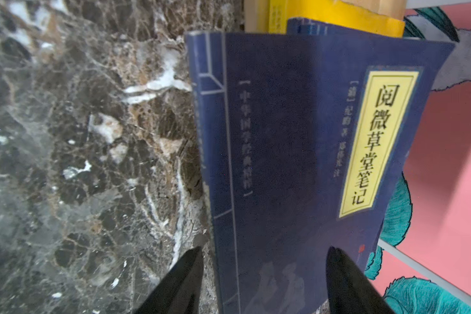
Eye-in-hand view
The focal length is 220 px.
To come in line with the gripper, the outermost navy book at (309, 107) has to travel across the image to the left.
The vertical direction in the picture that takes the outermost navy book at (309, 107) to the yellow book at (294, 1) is up.
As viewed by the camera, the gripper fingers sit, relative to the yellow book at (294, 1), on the left.
